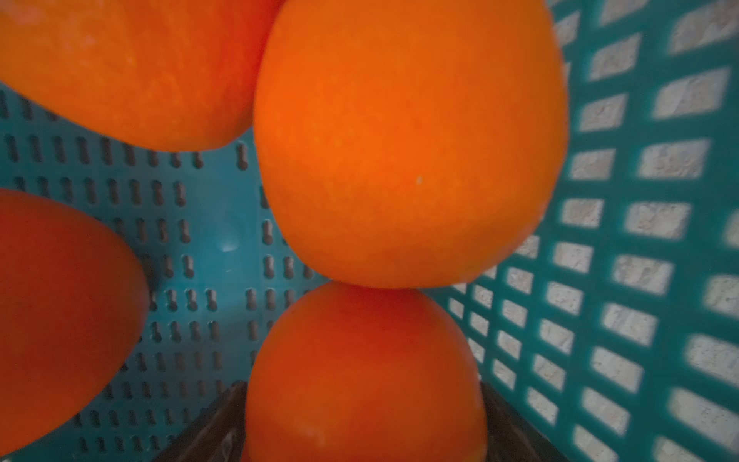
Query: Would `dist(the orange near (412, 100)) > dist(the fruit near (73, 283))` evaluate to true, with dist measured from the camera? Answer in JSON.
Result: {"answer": "no"}
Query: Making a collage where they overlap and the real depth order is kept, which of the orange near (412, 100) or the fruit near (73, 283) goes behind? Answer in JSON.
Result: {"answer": "the fruit"}
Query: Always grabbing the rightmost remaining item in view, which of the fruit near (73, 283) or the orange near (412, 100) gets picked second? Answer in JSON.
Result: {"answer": "the fruit"}
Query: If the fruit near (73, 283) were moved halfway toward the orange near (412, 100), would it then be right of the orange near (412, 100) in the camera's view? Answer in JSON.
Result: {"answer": "no"}
